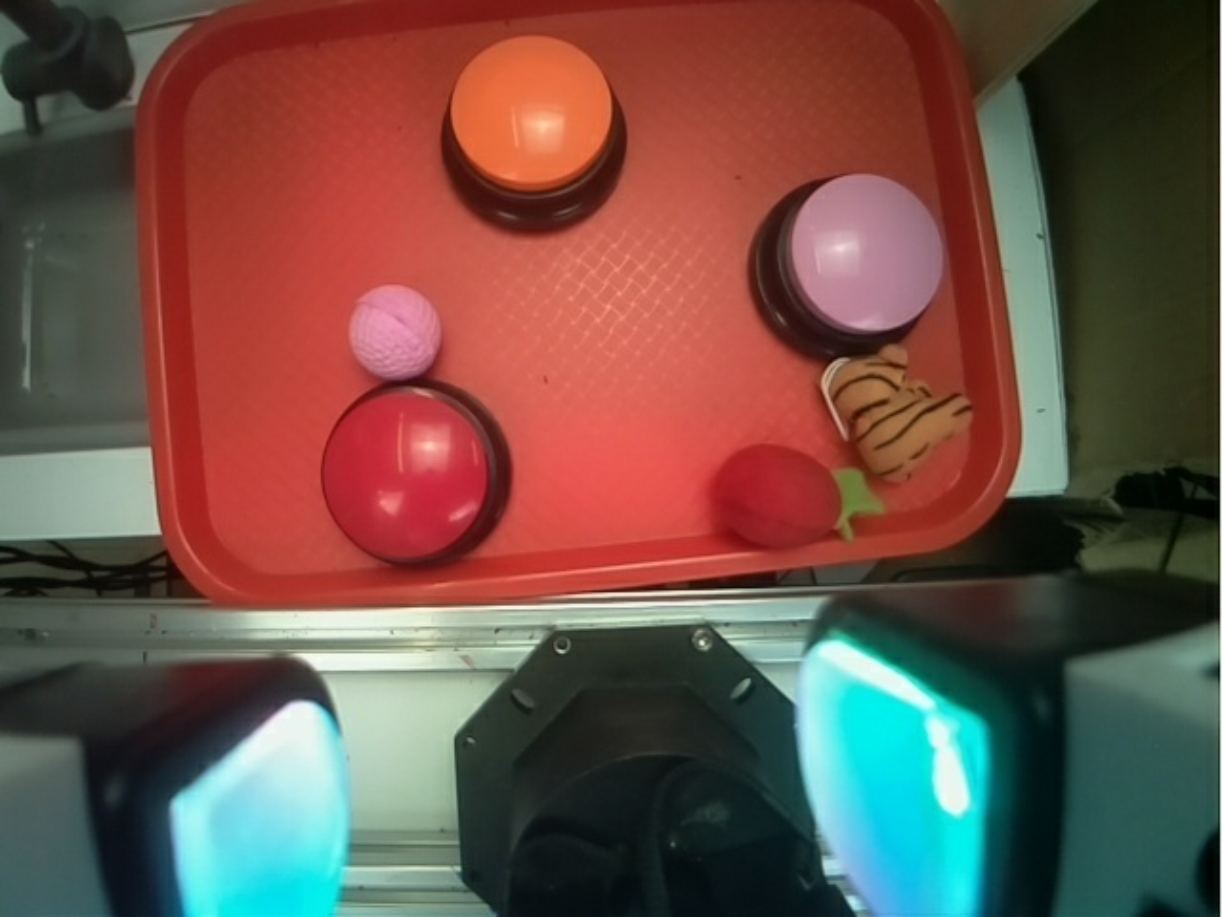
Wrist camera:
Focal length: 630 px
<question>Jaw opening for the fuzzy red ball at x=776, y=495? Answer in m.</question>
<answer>0.057 metres.</answer>
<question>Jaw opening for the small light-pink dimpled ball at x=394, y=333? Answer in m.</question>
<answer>0.038 metres.</answer>
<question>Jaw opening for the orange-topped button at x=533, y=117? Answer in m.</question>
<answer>0.072 metres.</answer>
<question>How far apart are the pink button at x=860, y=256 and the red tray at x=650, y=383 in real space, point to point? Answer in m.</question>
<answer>0.107 metres.</answer>
